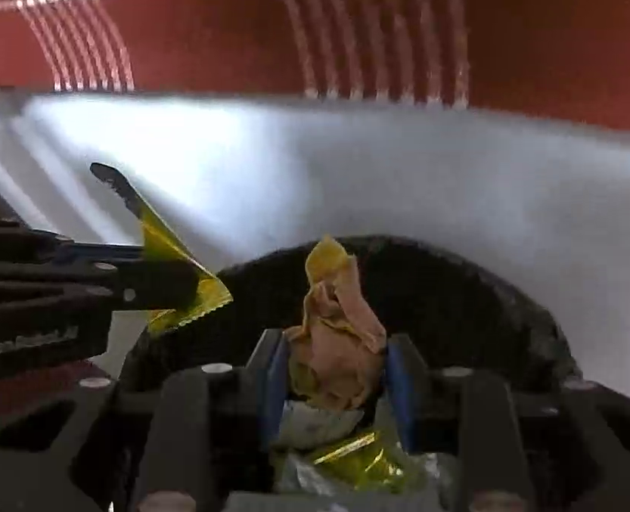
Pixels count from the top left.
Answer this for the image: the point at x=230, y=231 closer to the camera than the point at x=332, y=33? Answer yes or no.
No

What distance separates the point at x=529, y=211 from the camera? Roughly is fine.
Approximately 37 centimeters

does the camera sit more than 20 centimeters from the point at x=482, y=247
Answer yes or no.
Yes

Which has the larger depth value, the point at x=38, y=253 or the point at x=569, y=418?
The point at x=38, y=253

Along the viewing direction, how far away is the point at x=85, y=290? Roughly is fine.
Approximately 16 centimeters

